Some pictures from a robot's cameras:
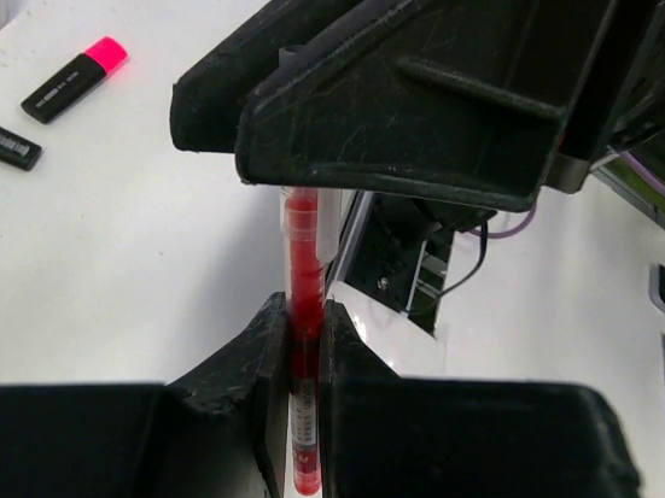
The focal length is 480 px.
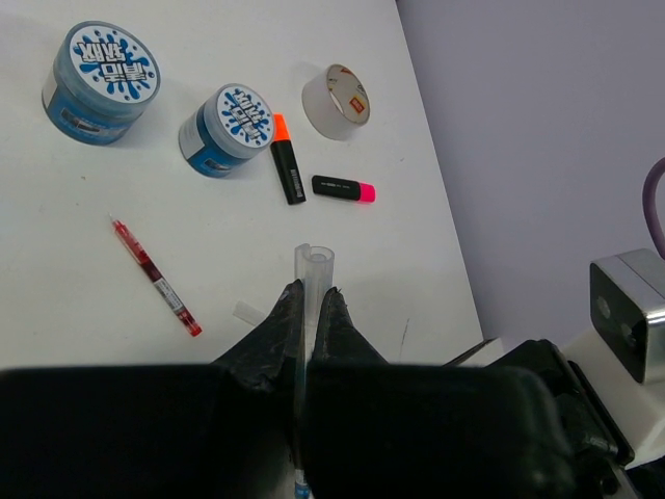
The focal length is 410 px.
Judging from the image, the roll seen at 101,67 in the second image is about 0.091 meters long.
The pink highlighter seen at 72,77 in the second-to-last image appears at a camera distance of 0.400 meters.
